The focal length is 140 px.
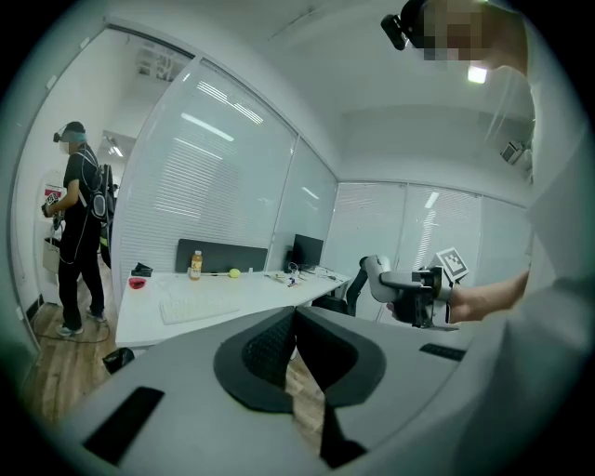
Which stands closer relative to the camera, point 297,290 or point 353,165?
point 297,290

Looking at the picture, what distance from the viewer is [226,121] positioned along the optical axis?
0.823 m

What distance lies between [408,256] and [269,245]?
6.258 ft

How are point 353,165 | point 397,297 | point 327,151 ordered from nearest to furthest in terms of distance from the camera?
point 397,297 → point 327,151 → point 353,165

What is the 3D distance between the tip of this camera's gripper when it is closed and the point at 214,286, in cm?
91.1

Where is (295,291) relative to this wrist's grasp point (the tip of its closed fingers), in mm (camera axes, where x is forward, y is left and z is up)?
(996, 9, -383)

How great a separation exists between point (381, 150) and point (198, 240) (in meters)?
2.933

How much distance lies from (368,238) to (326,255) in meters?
0.761

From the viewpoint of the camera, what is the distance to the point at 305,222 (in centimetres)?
185.5

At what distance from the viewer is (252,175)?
1120 millimetres

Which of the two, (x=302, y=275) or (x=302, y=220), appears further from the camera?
(x=302, y=220)

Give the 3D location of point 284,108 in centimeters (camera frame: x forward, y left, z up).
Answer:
(119.8, 12.2, 141.5)

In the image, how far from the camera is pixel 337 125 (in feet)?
7.027

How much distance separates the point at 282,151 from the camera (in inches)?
51.87

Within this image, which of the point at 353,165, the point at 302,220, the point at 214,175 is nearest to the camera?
the point at 214,175

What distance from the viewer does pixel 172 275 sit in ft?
2.382

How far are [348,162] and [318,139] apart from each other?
883 millimetres

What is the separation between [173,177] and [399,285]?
1151 millimetres

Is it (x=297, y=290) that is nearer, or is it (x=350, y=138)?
(x=297, y=290)

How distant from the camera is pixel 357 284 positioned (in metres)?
1.569

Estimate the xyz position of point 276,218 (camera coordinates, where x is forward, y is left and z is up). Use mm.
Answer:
(1436, 194, 211)

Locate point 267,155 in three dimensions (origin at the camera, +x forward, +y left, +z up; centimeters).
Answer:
(119.4, 26.2, 77.7)

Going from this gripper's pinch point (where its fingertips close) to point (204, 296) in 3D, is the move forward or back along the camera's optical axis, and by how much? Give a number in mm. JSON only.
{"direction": "forward", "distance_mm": 553}

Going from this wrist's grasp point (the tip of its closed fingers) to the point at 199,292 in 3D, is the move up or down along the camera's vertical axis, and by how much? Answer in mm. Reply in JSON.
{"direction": "down", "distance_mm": 256}

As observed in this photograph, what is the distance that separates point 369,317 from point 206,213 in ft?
7.905

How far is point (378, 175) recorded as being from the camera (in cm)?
202.3

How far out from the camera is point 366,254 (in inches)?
80.07
